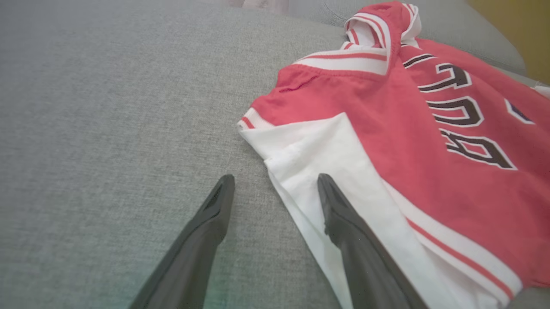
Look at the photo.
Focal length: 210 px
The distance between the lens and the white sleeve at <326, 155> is 0.112 m.
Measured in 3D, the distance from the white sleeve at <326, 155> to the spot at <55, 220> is 0.131 m.
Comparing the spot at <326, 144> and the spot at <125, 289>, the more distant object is the spot at <326, 144>.
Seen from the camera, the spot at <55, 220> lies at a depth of 0.089 m.
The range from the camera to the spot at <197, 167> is 0.111 m.
